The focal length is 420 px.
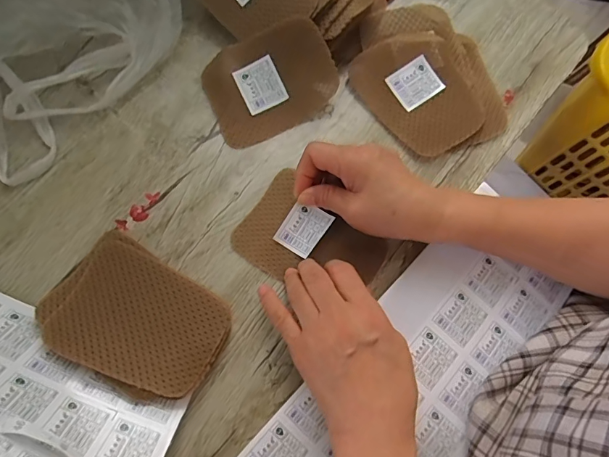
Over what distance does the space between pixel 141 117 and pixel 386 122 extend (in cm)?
24.0

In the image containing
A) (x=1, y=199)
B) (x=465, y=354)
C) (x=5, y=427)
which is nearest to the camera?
(x=5, y=427)

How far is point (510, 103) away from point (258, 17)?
10.58 inches

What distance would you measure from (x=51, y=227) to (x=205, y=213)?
13.7 cm

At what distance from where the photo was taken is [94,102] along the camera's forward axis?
1.325ft

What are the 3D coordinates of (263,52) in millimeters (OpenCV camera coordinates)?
(-39, -170, 401)

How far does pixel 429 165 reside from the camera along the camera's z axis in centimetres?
40.4

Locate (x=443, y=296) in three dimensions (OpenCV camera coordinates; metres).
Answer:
(0.120, 0.059, 0.358)

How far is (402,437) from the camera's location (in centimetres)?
27.0

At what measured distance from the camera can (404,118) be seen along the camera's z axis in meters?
0.407

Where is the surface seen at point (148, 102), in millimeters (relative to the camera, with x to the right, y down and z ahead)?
(-154, -124, 410)

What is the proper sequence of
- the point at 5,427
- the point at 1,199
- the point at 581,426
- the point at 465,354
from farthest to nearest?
the point at 1,199 → the point at 465,354 → the point at 5,427 → the point at 581,426

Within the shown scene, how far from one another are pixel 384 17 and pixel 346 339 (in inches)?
12.99

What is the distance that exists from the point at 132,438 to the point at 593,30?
61.73 inches

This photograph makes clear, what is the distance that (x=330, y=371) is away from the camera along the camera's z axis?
0.281 m

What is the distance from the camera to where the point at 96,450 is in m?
0.284

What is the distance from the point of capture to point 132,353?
0.321 metres

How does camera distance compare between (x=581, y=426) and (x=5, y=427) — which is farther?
(x=5, y=427)

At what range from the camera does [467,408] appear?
0.325 m

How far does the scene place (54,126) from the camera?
39.1 cm

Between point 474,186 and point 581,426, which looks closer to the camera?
point 581,426

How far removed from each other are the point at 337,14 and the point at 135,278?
30.1 centimetres
